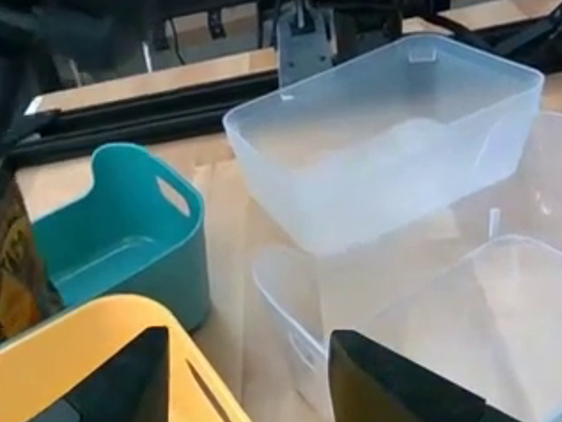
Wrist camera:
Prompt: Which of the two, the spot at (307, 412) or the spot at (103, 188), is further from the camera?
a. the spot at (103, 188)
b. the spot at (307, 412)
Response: a

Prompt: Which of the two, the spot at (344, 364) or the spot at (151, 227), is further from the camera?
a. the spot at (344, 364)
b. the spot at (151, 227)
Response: b

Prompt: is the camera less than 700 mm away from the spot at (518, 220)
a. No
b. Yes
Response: b

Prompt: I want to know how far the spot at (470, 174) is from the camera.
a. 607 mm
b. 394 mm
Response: b

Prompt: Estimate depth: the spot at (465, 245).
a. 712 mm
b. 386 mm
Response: b

